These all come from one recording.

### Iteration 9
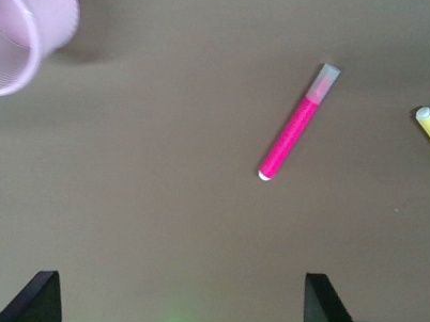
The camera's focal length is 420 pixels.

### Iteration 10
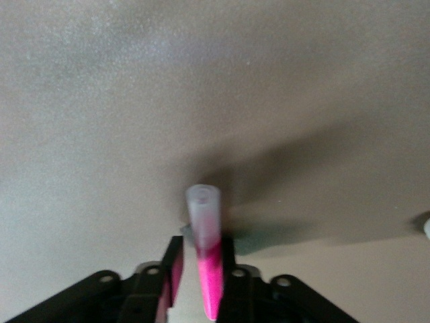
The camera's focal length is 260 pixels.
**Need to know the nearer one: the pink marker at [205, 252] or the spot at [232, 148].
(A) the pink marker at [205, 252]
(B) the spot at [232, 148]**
(B)

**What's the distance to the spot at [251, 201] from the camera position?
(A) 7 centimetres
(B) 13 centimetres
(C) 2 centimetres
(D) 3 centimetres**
(B)

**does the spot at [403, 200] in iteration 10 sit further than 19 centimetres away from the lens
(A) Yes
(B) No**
(B)

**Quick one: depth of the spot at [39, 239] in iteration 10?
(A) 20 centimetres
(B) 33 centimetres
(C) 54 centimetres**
(A)

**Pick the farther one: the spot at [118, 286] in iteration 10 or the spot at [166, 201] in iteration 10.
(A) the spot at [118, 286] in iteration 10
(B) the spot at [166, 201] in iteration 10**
(B)

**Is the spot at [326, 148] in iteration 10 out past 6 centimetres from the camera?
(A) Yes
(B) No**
(A)

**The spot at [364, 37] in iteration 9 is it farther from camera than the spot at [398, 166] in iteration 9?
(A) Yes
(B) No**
(B)

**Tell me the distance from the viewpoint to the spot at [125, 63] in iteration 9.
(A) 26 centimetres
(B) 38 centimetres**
(B)

